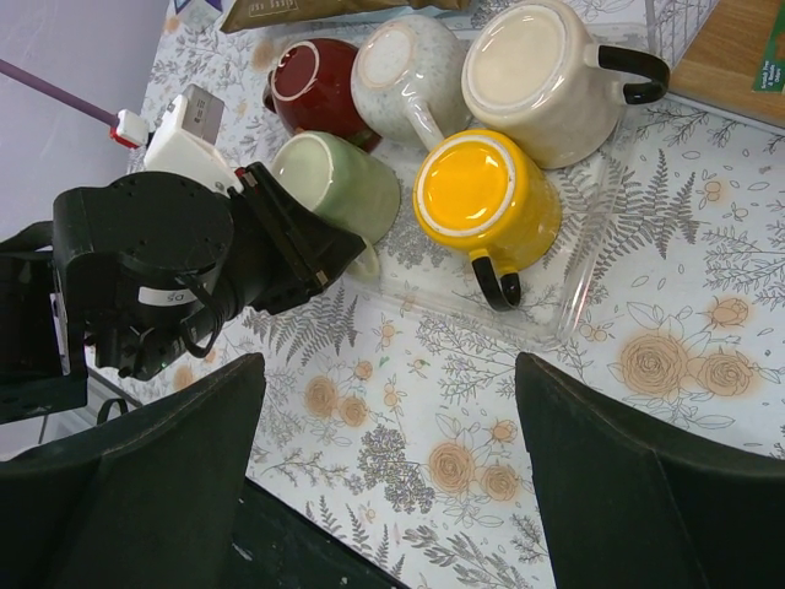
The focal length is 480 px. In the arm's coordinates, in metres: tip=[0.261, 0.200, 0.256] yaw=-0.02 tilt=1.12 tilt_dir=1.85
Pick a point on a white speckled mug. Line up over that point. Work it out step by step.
White speckled mug: at (407, 97)
Where the gripper would land: (568, 372)
Offset right in the picture ≈ -0.084 m
Offset up in the picture ≈ 0.200 m
Picture right, in the arm's axes = (cos(yaw), sin(yaw)) = (cos(-0.02), sin(-0.02)) = (1.000, -0.020)
Picture up, in the arm's axes = (-sin(yaw), cos(yaw)) = (0.020, 1.000)
Move = offset right × picture right + offset up × picture up = -0.084 × (1.000, -0.020) + 0.200 × (0.020, 1.000) = (-0.080, 0.202) m
Goal = tip + move = (0.261, 0.200) + (-0.080, 0.202) = (0.181, 0.402) m
Length of the move = √((-0.080)² + 0.202²) = 0.217 m
Lined up to begin with (within 0.02 m)? 0.217 ≥ 0.02, so no
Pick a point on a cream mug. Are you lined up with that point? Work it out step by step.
Cream mug: at (541, 82)
Where the gripper would land: (568, 372)
Offset right in the picture ≈ 0.016 m (measured in the arm's xy plane; from this camera angle, the point appears left of the landing spot)
Offset up in the picture ≈ 0.173 m
Picture right, in the arm's axes = (cos(yaw), sin(yaw)) = (cos(-0.02), sin(-0.02)) = (1.000, -0.020)
Picture up, in the arm's axes = (-sin(yaw), cos(yaw)) = (0.020, 1.000)
Move = offset right × picture right + offset up × picture up = 0.016 × (1.000, -0.020) + 0.173 × (0.020, 1.000) = (0.019, 0.173) m
Goal = tip + move = (0.261, 0.200) + (0.019, 0.173) = (0.280, 0.373) m
Length of the move = √(0.019² + 0.173²) = 0.174 m
Lined up (within 0.02 m)? 0.174 ≥ 0.02, so no
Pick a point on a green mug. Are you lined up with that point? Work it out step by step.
Green mug: at (334, 178)
Where the gripper would land: (568, 372)
Offset right in the picture ≈ -0.146 m
Offset up in the picture ≈ 0.148 m
Picture right, in the arm's axes = (cos(yaw), sin(yaw)) = (cos(-0.02), sin(-0.02)) = (1.000, -0.020)
Picture up, in the arm's axes = (-sin(yaw), cos(yaw)) = (0.020, 1.000)
Move = offset right × picture right + offset up × picture up = -0.146 × (1.000, -0.020) + 0.148 × (0.020, 1.000) = (-0.143, 0.151) m
Goal = tip + move = (0.261, 0.200) + (-0.143, 0.151) = (0.118, 0.351) m
Length of the move = √((-0.143)² + 0.151²) = 0.208 m
Lined up (within 0.02 m)? 0.208 ≥ 0.02, so no
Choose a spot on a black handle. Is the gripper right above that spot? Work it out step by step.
Black handle: at (642, 64)
Where the gripper would land: (568, 372)
Offset right in the picture ≈ 0.069 m
Offset up in the picture ≈ 0.181 m
Picture right, in the arm's axes = (cos(yaw), sin(yaw)) = (cos(-0.02), sin(-0.02)) = (1.000, -0.020)
Picture up, in the arm's axes = (-sin(yaw), cos(yaw)) = (0.020, 1.000)
Move = offset right × picture right + offset up × picture up = 0.069 × (1.000, -0.020) + 0.181 × (0.020, 1.000) = (0.073, 0.180) m
Goal = tip + move = (0.261, 0.200) + (0.073, 0.180) = (0.334, 0.380) m
Length of the move = √(0.073² + 0.180²) = 0.194 m
Lined up (within 0.02 m)? 0.194 ≥ 0.02, so no
